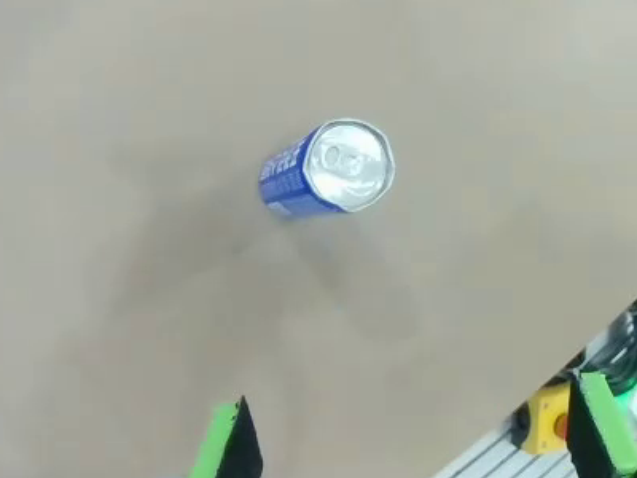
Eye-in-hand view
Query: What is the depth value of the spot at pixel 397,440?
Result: Roughly 0.436 m.
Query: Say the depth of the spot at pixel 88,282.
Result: Roughly 0.389 m.
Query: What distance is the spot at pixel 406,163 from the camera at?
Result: Roughly 0.425 m.
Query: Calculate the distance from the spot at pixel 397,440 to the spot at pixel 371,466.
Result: Roughly 0.029 m.
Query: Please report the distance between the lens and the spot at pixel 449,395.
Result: Roughly 0.442 m.
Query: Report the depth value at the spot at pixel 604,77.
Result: Roughly 0.452 m.
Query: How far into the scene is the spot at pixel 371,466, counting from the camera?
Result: Roughly 0.433 m.
